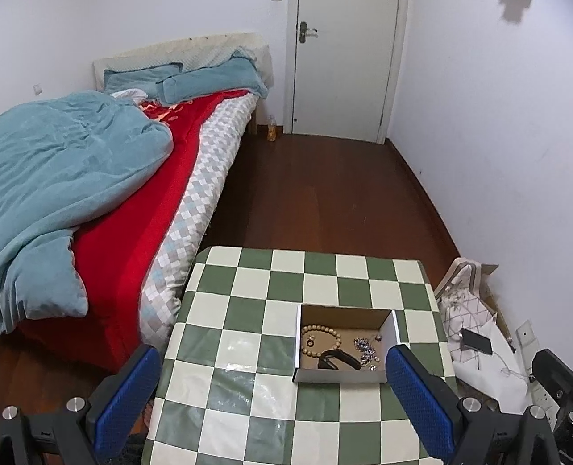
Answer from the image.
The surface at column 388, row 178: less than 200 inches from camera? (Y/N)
Y
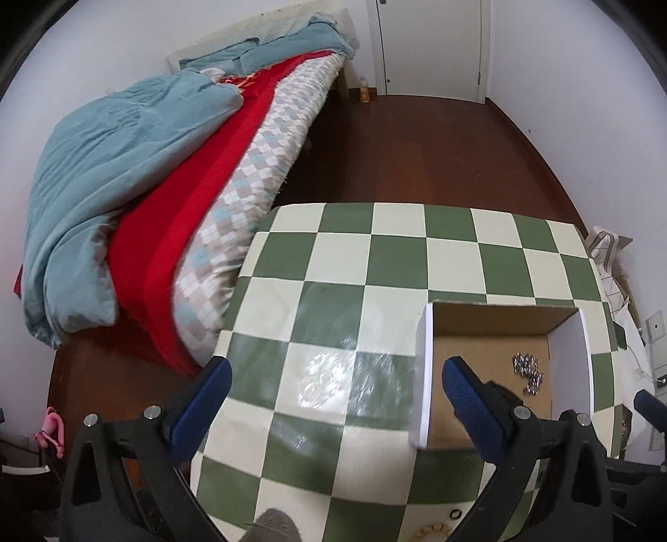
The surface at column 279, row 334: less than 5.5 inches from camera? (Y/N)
N
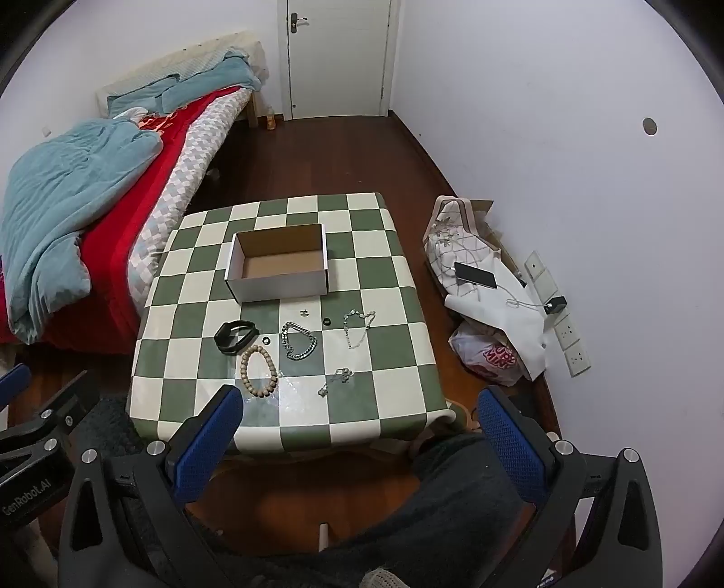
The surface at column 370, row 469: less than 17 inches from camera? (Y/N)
N
